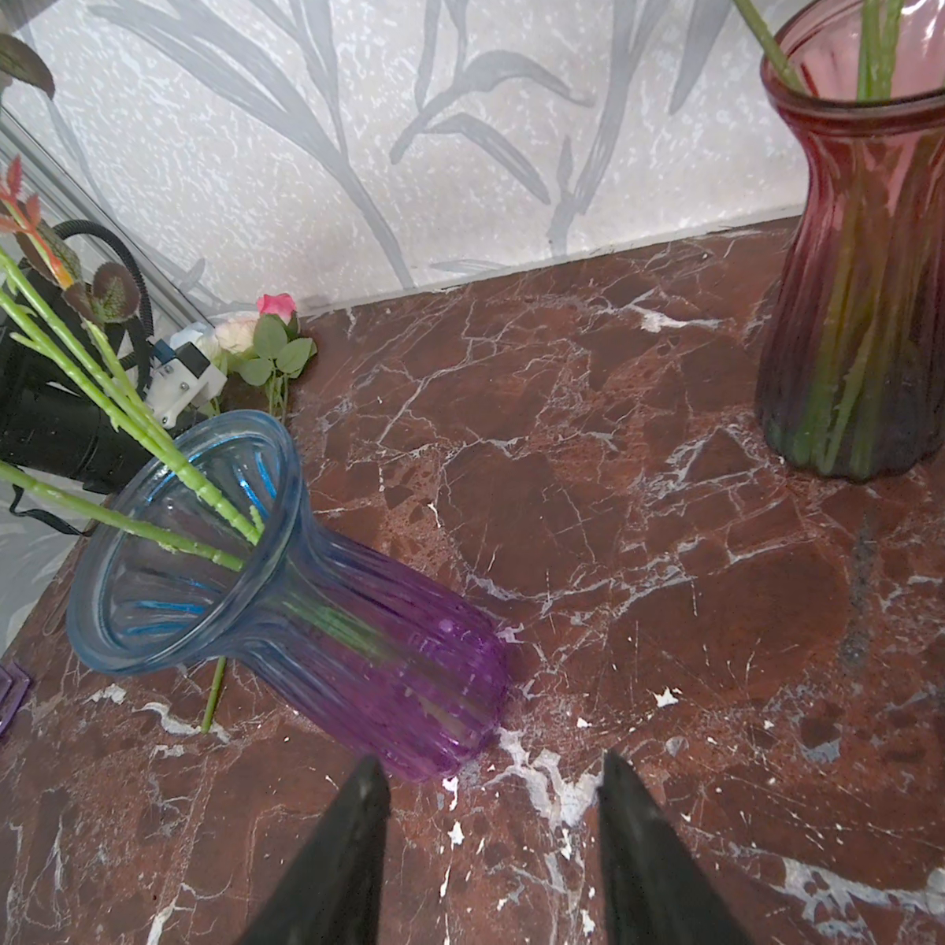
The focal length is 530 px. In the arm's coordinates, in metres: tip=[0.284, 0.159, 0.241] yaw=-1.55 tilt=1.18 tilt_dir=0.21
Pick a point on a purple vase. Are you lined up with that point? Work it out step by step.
Purple vase: at (380, 654)
Spot straight below the gripper: (671, 871)
Gap right in the picture ≈ -0.096 m
Gap up in the picture ≈ 0.074 m
Picture right, in the arm's axes = (cos(yaw), sin(yaw)) = (cos(-1.55), sin(-1.55)) = (0.021, -1.000)
Picture up, in the arm's axes = (-sin(yaw), cos(yaw)) = (1.000, 0.021)
Move = gap right * picture right + gap up * picture up = -0.096 * (0.021, -1.000) + 0.074 * (1.000, 0.021) = (0.072, 0.098) m
Goal = tip + move = (0.284, 0.159) + (0.072, 0.098) = (0.356, 0.257) m
Length of the move = sqrt(0.072^2 + 0.098^2) = 0.122 m
Lined up (within 0.02 m)? 0.122 >= 0.02, so no
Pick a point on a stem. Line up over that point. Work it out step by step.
Stem: at (217, 556)
Spot straight below the gripper: (671, 871)
Gap right in the picture ≈ -0.145 m
Gap up in the picture ≈ 0.102 m
Picture right, in the arm's axes = (cos(yaw), sin(yaw)) = (cos(-1.55), sin(-1.55)) = (0.021, -1.000)
Picture up, in the arm's axes = (-sin(yaw), cos(yaw)) = (1.000, 0.021)
Move = gap right * picture right + gap up * picture up = -0.145 * (0.021, -1.000) + 0.102 * (1.000, 0.021) = (0.099, 0.147) m
Goal = tip + move = (0.284, 0.159) + (0.099, 0.147) = (0.383, 0.306) m
Length of the move = sqrt(0.099^2 + 0.147^2) = 0.177 m
Already lined up (within 0.02 m)? 0.177 >= 0.02, so no
